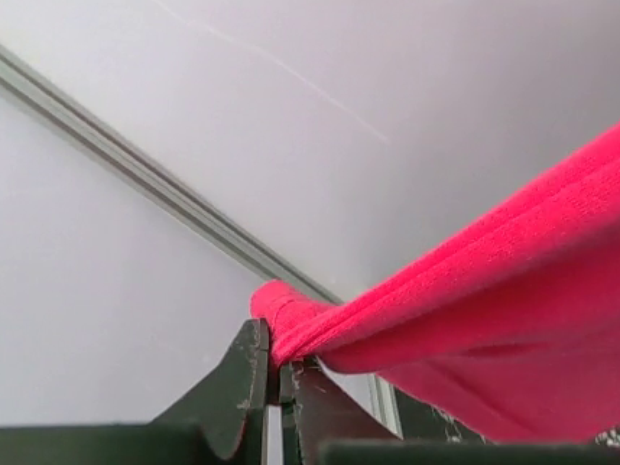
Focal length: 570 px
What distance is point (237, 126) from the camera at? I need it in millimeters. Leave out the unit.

664

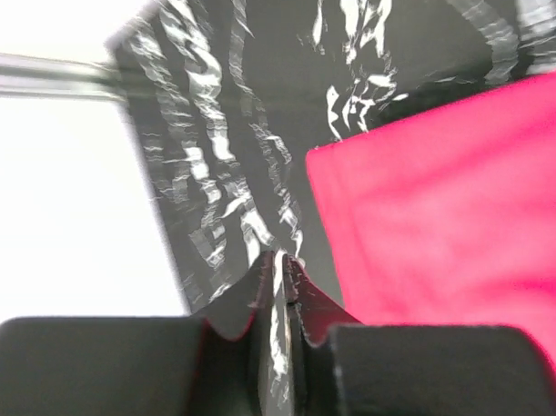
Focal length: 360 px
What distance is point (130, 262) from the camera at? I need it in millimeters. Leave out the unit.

392

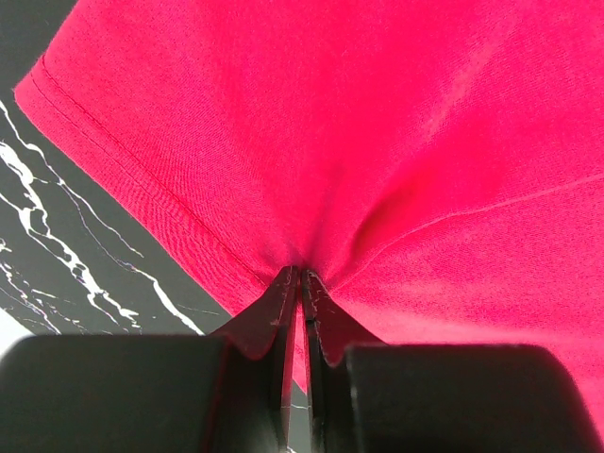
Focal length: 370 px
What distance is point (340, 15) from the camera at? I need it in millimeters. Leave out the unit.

96

